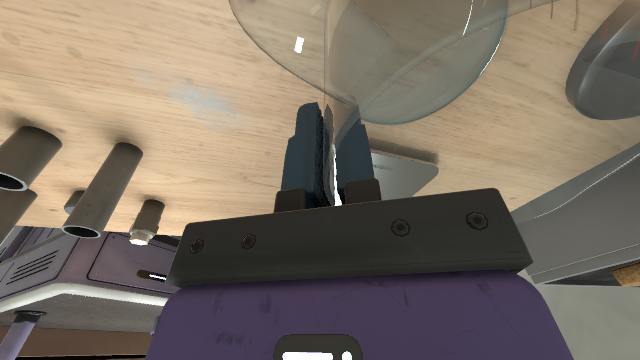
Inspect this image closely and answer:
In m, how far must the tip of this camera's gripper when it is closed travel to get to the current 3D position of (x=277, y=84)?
0.12

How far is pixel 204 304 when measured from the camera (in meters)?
0.06

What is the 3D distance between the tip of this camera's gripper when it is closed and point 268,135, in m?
0.15

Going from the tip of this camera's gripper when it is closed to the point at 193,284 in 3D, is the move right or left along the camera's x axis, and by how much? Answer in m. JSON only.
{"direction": "left", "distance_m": 0.045}

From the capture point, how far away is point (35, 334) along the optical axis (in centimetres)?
64.8

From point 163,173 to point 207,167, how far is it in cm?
6.0

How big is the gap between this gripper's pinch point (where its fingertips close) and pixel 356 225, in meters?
0.07

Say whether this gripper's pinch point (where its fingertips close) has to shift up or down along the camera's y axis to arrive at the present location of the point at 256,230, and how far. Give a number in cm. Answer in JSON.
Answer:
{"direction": "down", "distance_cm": 4.3}

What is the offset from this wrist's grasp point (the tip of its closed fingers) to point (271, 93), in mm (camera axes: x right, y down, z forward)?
(-53, -53, 94)

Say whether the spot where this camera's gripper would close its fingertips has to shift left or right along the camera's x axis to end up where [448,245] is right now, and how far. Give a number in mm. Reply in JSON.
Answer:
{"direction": "right", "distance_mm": 23}

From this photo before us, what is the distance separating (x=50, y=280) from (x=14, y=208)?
0.21 meters

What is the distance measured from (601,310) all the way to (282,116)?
223.6 centimetres

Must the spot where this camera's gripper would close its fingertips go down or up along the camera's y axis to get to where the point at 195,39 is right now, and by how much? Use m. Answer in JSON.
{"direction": "up", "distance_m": 0.080}

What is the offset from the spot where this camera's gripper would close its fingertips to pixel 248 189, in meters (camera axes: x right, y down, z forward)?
(-0.111, 0.042, 0.217)

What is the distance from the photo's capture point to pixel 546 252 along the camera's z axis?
1.459 feet

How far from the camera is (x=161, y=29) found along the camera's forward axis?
176mm

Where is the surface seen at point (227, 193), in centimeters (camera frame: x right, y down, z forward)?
(-13.6, 2.0, 35.0)

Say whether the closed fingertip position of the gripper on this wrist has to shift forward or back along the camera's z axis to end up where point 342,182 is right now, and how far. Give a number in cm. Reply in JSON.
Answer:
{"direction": "back", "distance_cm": 4.5}

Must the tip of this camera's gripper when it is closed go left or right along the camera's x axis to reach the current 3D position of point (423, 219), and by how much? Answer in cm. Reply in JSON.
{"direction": "right", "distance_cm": 1.9}

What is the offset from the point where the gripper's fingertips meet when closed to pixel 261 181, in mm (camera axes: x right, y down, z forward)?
(-89, 30, 203)
